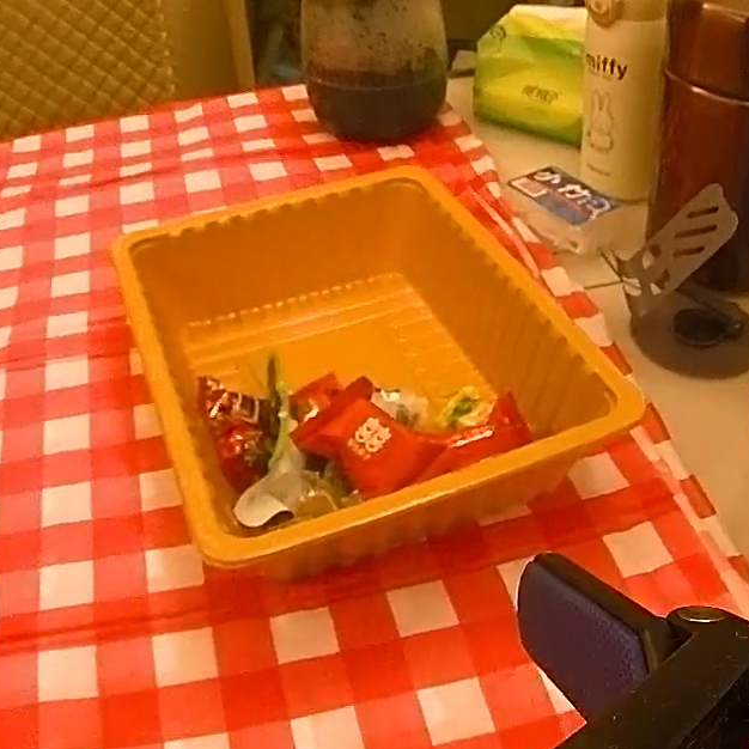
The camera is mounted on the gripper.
Width across the yellow plastic tray at (369,274), please. [centimetres] Answer in JSON.
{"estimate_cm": 21.4}

Is it the brown flask at (741,107) or the yellow plastic tray at (369,274) that's closer to the camera? Answer in JSON.
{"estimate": "brown flask"}

